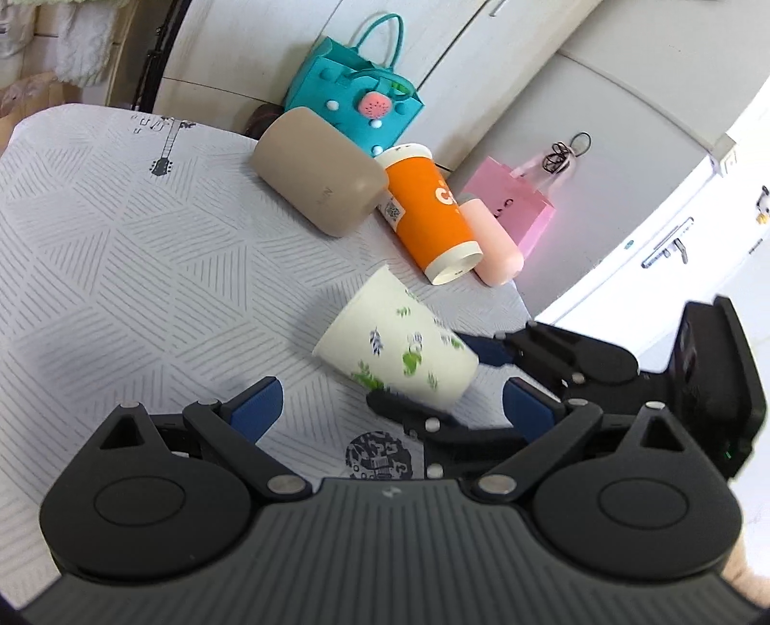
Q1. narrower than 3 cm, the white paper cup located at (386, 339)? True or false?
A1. false

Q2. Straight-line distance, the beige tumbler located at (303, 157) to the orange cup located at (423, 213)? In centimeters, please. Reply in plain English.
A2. The 3D distance between the beige tumbler located at (303, 157) and the orange cup located at (423, 213) comes to 12.4 cm.

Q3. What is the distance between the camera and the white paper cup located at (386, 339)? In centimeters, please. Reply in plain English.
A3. From the viewpoint of this photo, the white paper cup located at (386, 339) is 18.4 cm away.

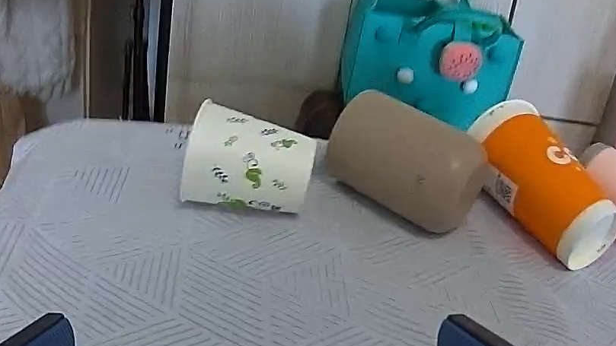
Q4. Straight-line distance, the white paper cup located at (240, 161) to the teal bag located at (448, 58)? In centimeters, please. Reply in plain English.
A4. The 3D distance between the white paper cup located at (240, 161) and the teal bag located at (448, 58) comes to 62.0 cm.

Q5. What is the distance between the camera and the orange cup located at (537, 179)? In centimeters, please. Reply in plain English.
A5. From the viewpoint of this photo, the orange cup located at (537, 179) is 38.3 cm away.

